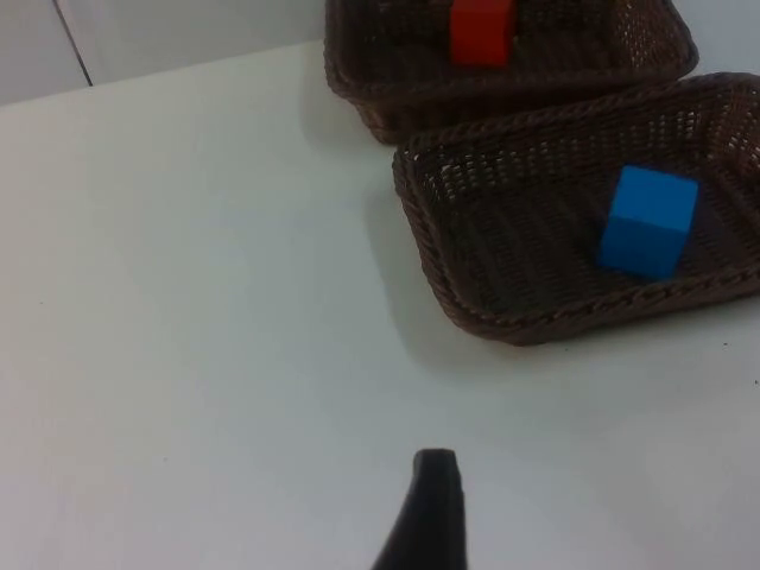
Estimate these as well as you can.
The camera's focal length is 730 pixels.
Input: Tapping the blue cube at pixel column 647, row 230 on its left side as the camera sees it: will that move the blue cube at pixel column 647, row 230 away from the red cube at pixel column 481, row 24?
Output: yes
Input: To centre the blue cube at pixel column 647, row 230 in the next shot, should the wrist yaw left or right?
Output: right
